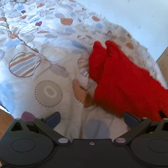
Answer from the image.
Of the patterned duvet at (41, 66) and point (98, 56), which sits deeper in the scene?
=> point (98, 56)
What depth would a depth sensor at the camera report for point (91, 27)? Measure in inches. No need to be exact.
=> 20
which one is more distant point (25, 19) or point (68, 36)
=> point (25, 19)
The patterned duvet at (41, 66) is how far from point (67, 21)? Measure in inches. No need to be exact.
=> 14
I'm checking: point (67, 21) further than 7 inches from the camera? Write 1 for yes and 0 for no.
=> 1
